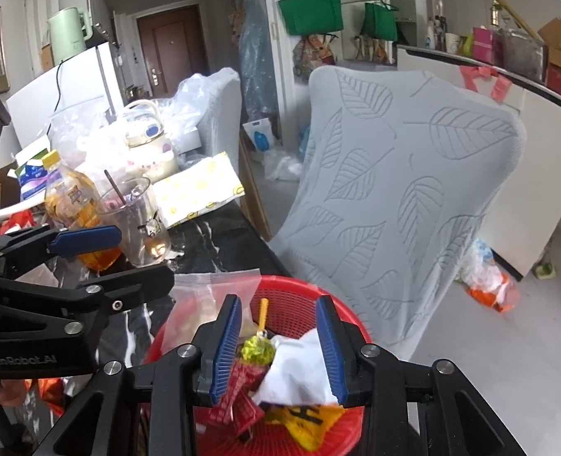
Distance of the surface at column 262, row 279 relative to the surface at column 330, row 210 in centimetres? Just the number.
32.4
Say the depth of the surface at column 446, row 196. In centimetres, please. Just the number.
31.8
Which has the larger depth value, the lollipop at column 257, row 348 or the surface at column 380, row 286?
surface at column 380, row 286
